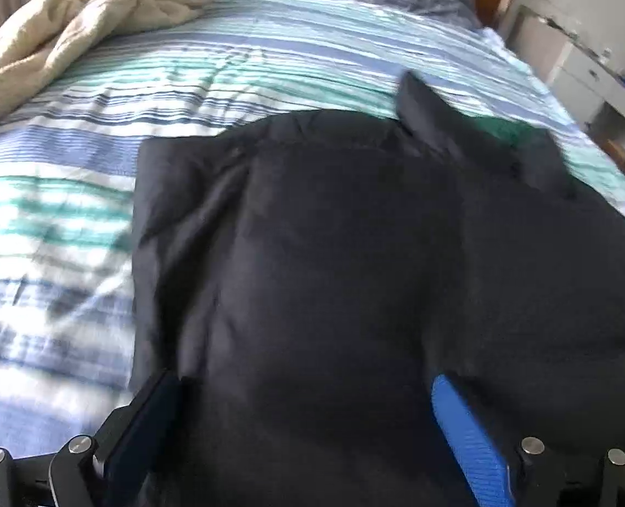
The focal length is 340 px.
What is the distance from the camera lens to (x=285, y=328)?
4.69 inches

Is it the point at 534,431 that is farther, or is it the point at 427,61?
the point at 427,61

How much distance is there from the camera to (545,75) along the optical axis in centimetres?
115.8

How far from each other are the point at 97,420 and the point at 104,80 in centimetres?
32.6

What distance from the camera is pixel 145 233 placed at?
0.140 m

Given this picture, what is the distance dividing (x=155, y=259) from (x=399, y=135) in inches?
7.32

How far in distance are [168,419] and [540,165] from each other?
328mm

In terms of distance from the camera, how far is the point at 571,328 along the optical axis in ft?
0.427

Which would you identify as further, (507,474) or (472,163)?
(472,163)

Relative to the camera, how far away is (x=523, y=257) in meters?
0.149

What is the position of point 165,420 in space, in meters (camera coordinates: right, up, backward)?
(-0.047, -0.052, -0.091)

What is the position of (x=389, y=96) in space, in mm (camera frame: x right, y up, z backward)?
(91, 188, -366)

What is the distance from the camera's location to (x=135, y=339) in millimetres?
122

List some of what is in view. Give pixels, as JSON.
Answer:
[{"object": "striped bed", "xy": [5, 260]}]

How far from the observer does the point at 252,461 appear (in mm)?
91

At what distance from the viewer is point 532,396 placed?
0.112 meters

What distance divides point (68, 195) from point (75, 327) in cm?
9.2

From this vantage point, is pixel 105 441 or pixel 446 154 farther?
pixel 446 154
